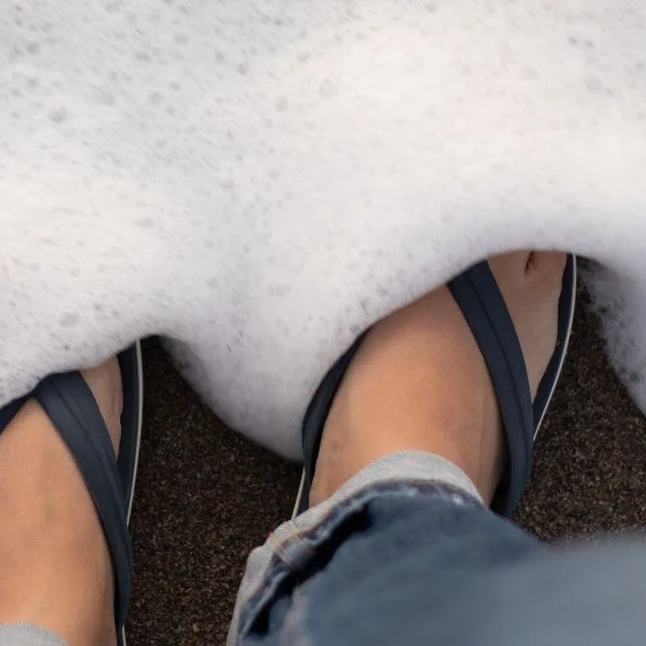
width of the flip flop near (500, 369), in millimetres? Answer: 89 millimetres
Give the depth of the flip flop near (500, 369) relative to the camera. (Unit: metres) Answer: 0.480 metres
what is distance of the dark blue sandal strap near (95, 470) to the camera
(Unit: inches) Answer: 18.9 inches
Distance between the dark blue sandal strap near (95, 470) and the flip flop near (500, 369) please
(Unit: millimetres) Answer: 169 millimetres
